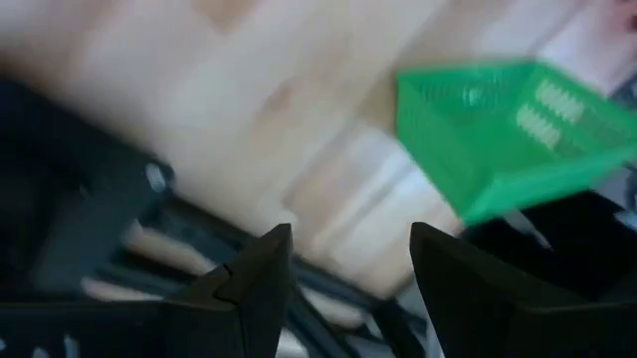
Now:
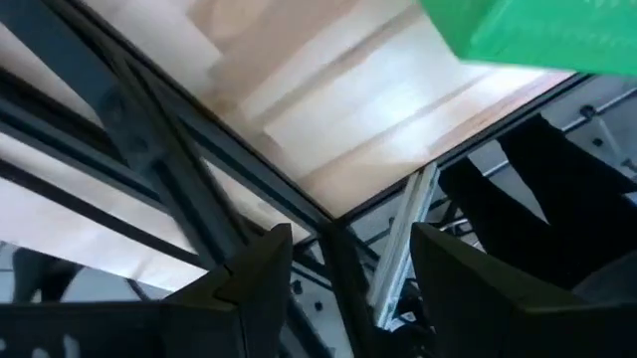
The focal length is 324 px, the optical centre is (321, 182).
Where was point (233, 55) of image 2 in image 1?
[309, 222]
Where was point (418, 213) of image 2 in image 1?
hidden
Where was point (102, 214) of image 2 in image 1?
hidden
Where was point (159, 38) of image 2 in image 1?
[266, 227]
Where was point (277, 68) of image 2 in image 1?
[337, 221]
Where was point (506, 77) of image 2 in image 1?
hidden
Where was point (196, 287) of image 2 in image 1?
on the gripper
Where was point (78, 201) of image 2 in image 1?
hidden
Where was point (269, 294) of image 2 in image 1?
on the gripper
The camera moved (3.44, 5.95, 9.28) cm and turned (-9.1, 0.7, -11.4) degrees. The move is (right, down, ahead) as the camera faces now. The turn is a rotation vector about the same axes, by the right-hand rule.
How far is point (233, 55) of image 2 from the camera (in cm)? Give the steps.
In image 1: (309, 222)
Lens distortion: small
Without the rotation = (309, 222) rotated by (9.1, -0.7, 11.4) degrees = (303, 167)
Disparity in y = 167 - 55 = 112 px
Pixels from centre = 167 - 182 = -15 px
Depth = (focal length * move down - pixels from centre * move ahead) / disparity = (324 * 5.95 - (-15) * 9.28) / 112 = (1927.8 - (-139.2)) / 112 = 2067 / 112 = 18.5 cm
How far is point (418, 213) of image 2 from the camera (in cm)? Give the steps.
In image 1: hidden, so can't triangulate
Estimated depth: about 27.5 cm
